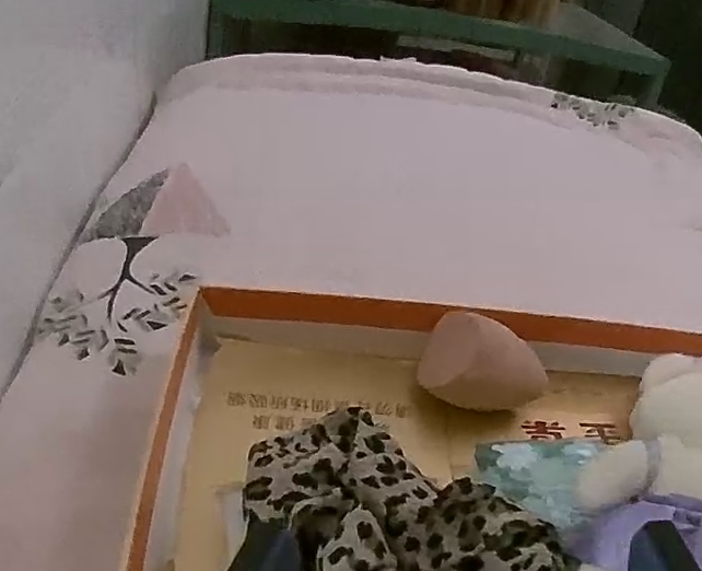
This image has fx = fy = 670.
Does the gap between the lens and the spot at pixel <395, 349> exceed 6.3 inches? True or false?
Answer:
true
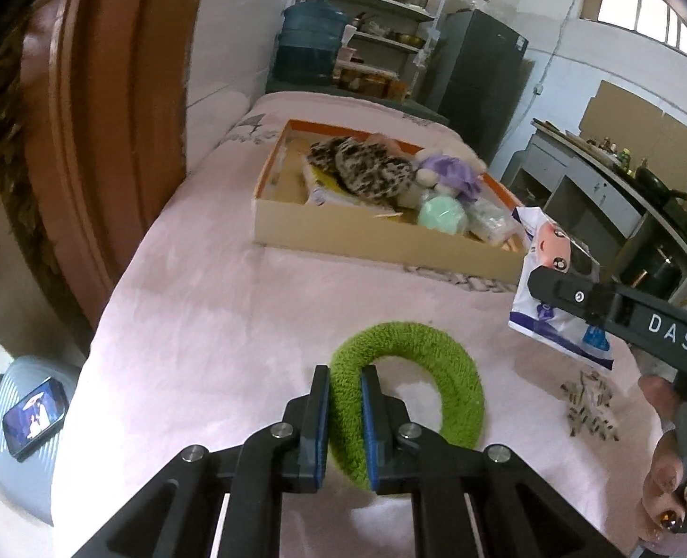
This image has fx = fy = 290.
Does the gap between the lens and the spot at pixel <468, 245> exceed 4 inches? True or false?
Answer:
true
